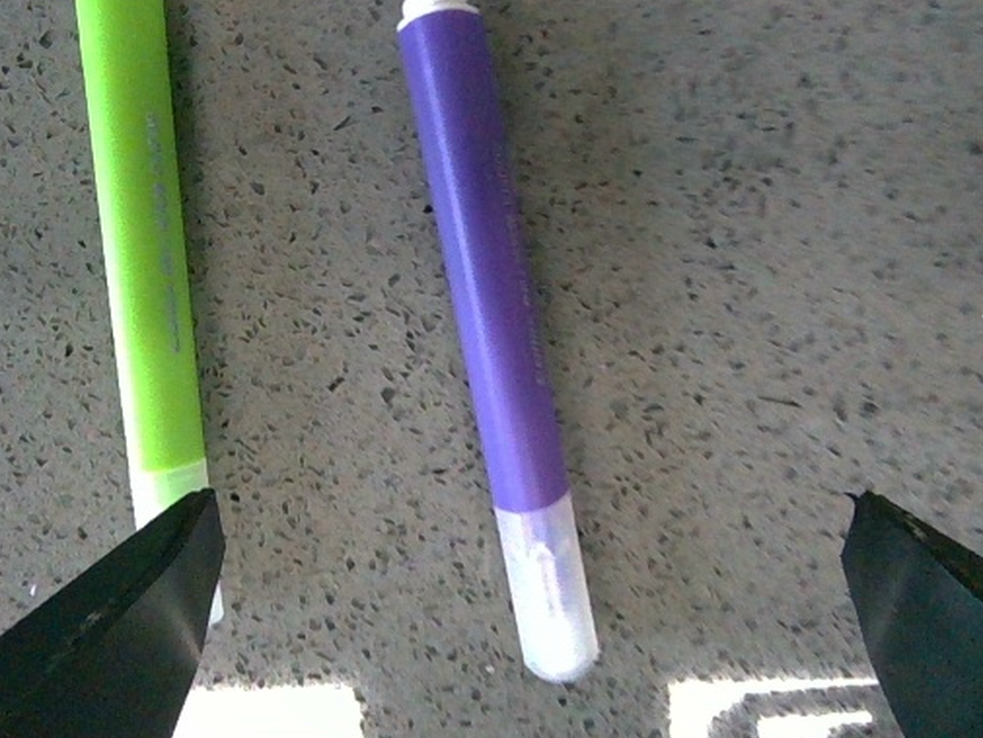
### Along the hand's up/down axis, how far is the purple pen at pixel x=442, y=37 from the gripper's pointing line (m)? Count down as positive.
-0.050

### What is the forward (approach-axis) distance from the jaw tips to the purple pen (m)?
0.070

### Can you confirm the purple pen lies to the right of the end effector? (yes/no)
No.

